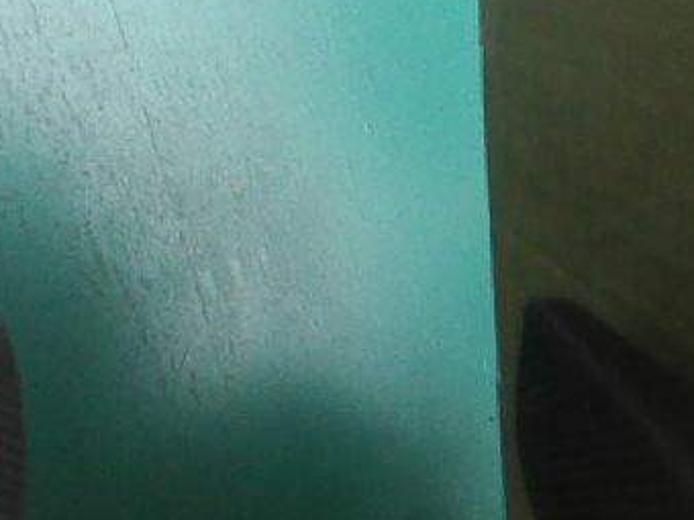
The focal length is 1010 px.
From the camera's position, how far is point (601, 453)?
0.332 feet

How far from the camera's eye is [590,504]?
0.105 meters

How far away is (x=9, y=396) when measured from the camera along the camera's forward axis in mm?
113

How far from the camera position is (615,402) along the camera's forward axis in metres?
0.097

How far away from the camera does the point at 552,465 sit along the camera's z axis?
11.4 cm

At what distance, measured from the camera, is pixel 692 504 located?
8.3 cm

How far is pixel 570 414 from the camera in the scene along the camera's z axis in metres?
0.107

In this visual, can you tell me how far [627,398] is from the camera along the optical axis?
0.318 ft
